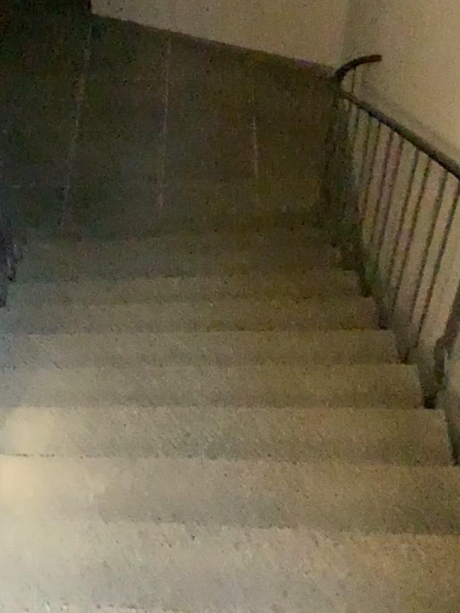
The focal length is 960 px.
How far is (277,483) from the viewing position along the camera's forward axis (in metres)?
2.77

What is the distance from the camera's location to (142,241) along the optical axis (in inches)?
194

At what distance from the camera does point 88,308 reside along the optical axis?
414 cm

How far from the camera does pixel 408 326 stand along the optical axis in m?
3.59

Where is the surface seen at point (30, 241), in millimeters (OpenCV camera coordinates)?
(-1032, -337, 4884)

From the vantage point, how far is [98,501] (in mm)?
2661

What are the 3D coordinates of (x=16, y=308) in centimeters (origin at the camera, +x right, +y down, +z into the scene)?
(-93, 1, 413)

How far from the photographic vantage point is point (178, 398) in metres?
3.32

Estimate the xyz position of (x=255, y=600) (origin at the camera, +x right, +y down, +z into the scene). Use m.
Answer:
(0.06, 0.69, 2.25)

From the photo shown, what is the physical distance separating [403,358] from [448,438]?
1.86ft

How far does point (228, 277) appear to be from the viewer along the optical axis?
14.7 feet

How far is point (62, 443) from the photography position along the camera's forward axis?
9.88ft

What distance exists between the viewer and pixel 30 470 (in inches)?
112

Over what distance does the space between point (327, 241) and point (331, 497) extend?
2.33 metres
